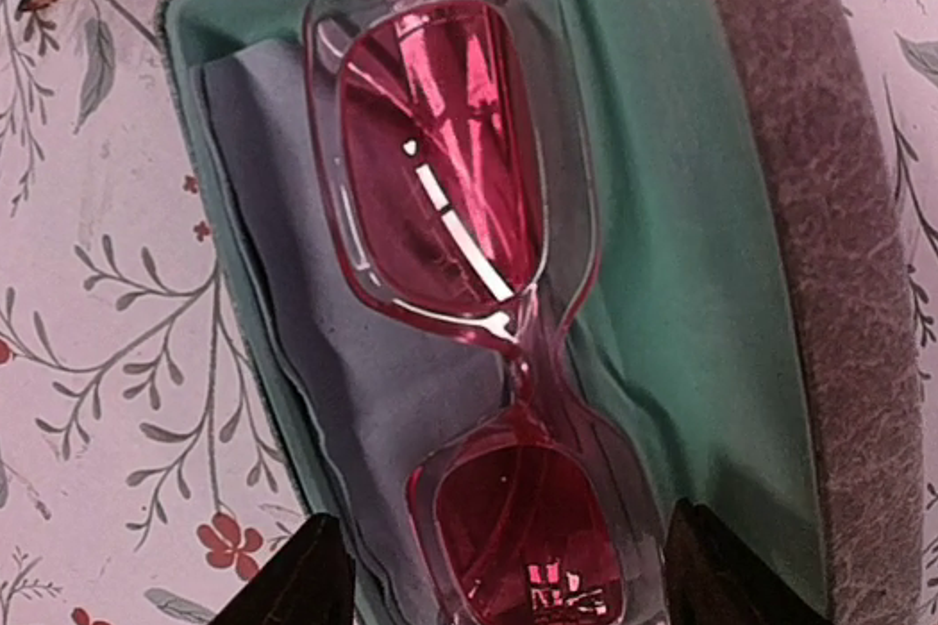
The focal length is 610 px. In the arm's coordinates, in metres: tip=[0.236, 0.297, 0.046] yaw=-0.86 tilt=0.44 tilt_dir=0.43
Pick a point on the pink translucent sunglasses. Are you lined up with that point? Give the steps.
Pink translucent sunglasses: at (445, 163)
Where the gripper would land: (496, 496)
Gap right in the picture ≈ -0.008 m
Gap up in the picture ≈ 0.064 m
Picture right, in the arm's axes = (cos(yaw), sin(yaw)) = (cos(-0.86), sin(-0.86)) = (0.652, -0.758)
Picture up, in the arm's axes = (-sin(yaw), cos(yaw)) = (0.758, 0.652)
Move = gap right · picture right + gap up · picture up = -0.008 · (0.652, -0.758) + 0.064 · (0.758, 0.652) = (0.043, 0.048) m
Goal = tip + move = (0.236, 0.297) + (0.043, 0.048) = (0.279, 0.345) m
Distance to move = √(0.043² + 0.048²) = 0.064 m
Lined up (within 0.02 m)? 0.064 ≥ 0.02, so no
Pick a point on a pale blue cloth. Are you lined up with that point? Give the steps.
Pale blue cloth: at (336, 341)
Where the gripper would land: (496, 496)
Gap right in the picture ≈ -0.030 m
Gap up in the picture ≈ 0.031 m
Picture right, in the arm's axes = (cos(yaw), sin(yaw)) = (cos(-0.86), sin(-0.86)) = (0.652, -0.758)
Picture up, in the arm's axes = (-sin(yaw), cos(yaw)) = (0.758, 0.652)
Move = gap right · picture right + gap up · picture up = -0.030 · (0.652, -0.758) + 0.031 · (0.758, 0.652) = (0.004, 0.043) m
Goal = tip + move = (0.236, 0.297) + (0.004, 0.043) = (0.240, 0.340) m
Distance to move = √(0.004² + 0.043²) = 0.043 m
Lined up (within 0.02 m)? 0.043 ≥ 0.02, so no
